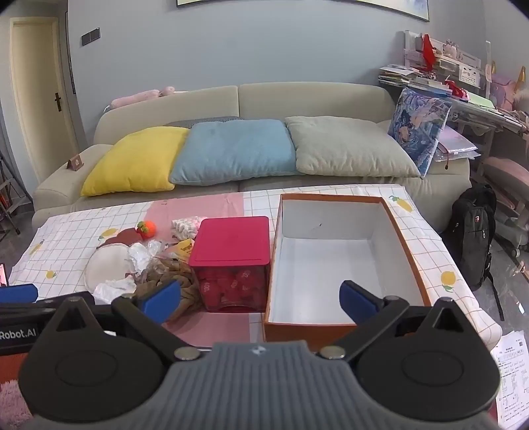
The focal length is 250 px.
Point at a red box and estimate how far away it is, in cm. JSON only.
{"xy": [230, 254], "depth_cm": 35.4}
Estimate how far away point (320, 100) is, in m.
1.281
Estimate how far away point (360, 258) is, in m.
0.482
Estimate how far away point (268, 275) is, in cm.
35.0
